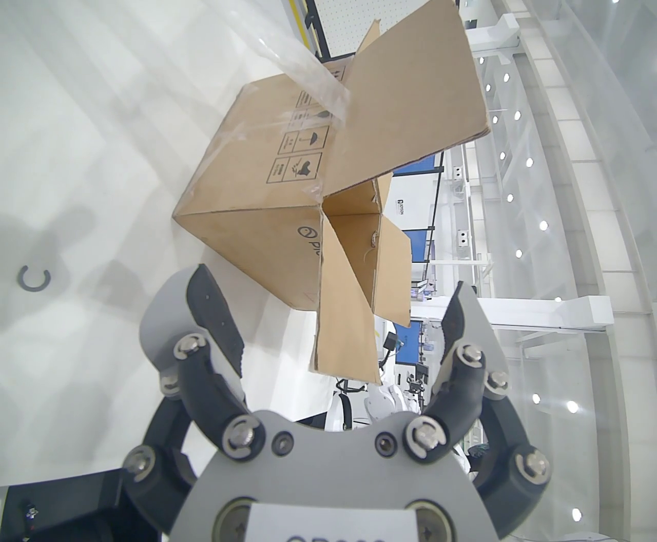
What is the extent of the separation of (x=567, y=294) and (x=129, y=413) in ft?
22.158

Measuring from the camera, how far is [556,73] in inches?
191.07

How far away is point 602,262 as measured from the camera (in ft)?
14.693

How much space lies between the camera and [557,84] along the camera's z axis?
484.5cm

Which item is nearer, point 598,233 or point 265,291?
point 265,291

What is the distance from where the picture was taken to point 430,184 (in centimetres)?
324.4

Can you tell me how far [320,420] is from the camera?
1714 millimetres

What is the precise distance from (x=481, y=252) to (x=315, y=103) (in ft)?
24.282

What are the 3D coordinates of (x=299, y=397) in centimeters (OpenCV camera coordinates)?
(-7.8, 27.6, 52.8)

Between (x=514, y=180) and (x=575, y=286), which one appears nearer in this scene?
(x=575, y=286)

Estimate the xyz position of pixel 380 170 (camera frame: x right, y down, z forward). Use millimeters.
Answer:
(31, -70, 169)

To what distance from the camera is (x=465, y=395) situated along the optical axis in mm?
69

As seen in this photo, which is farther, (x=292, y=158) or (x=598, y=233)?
(x=598, y=233)

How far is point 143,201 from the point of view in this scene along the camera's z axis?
216mm

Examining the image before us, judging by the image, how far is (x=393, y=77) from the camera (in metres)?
0.203

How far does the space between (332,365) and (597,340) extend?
6775 mm

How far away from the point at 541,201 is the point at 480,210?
1467mm

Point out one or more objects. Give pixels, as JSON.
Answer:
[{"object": "small C-shaped ring", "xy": [34, 278]}]
